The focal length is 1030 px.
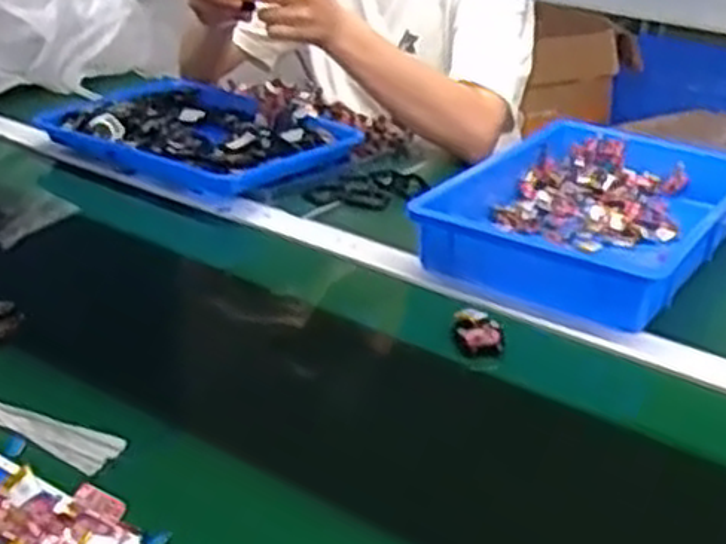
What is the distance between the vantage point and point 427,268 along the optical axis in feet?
3.114

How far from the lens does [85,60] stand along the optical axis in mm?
1399

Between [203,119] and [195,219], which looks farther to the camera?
[203,119]

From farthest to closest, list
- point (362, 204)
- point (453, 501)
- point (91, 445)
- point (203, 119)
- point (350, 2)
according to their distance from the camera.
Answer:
point (350, 2)
point (203, 119)
point (362, 204)
point (453, 501)
point (91, 445)

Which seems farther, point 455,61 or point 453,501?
point 455,61

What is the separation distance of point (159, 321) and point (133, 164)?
24.7 centimetres

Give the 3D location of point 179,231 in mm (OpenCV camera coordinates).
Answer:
(-200, -45, 1129)

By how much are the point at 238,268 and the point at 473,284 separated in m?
0.352

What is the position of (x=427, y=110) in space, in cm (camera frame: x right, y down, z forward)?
(7.4, -18.3, 117.1)

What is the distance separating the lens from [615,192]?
110.9cm

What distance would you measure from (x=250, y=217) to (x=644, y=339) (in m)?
0.417

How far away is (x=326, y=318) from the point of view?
140.2cm

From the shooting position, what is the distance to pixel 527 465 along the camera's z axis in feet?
2.675

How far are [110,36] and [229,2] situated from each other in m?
0.364

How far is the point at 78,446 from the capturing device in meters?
0.703

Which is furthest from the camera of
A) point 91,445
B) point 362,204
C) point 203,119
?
point 203,119

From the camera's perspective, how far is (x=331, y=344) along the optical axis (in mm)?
1353

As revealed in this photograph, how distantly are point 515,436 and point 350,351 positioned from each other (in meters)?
0.573

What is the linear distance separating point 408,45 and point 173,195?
38.8cm

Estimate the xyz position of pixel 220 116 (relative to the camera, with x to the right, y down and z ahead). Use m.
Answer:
(-0.171, -0.187, 1.245)

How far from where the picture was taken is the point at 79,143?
3.824ft

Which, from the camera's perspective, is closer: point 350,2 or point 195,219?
point 195,219

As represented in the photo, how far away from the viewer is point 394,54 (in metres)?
1.137
